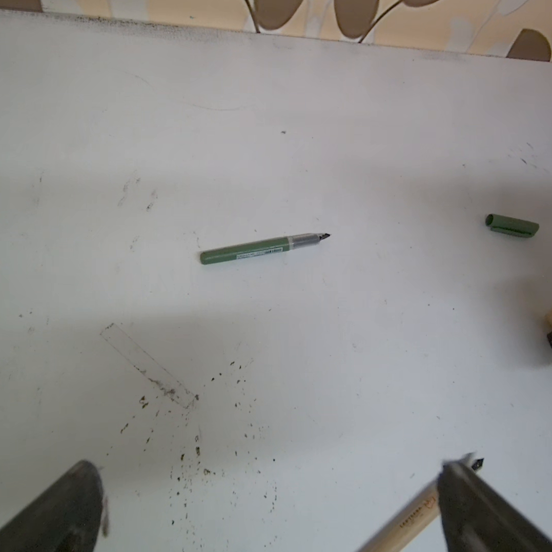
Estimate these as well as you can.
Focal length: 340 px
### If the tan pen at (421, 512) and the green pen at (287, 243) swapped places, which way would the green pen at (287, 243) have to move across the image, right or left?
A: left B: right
B

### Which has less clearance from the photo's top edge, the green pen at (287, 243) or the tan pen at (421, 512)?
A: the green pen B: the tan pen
A

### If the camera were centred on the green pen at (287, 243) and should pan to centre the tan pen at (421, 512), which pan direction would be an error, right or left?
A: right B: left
B

